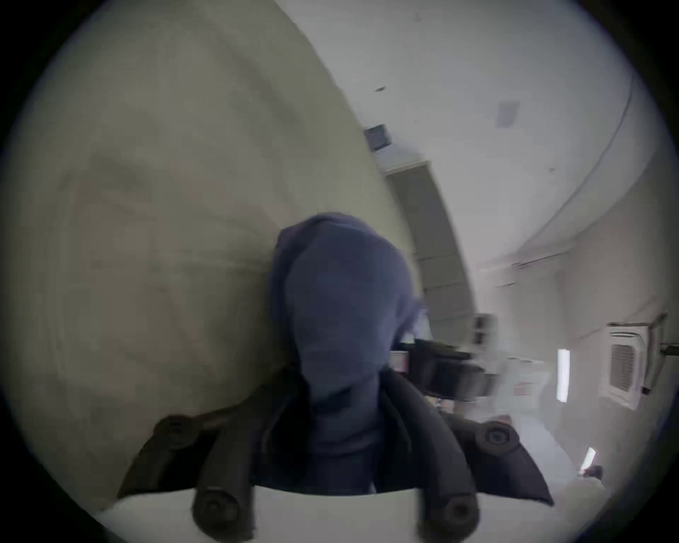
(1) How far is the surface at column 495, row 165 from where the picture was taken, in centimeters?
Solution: 115.1
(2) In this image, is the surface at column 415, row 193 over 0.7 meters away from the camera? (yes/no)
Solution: yes
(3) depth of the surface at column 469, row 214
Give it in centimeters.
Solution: 188.7
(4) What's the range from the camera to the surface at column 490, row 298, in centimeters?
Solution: 436.5
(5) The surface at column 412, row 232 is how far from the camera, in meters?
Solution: 1.042
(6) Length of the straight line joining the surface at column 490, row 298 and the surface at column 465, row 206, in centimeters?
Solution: 401.1
